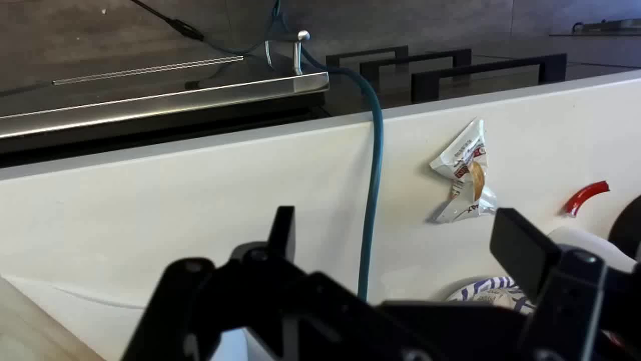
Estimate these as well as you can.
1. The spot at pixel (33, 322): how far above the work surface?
0.6 inches
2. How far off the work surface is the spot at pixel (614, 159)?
0.0 inches
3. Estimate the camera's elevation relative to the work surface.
12.5 inches
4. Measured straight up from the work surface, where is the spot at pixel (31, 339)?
1.3 inches
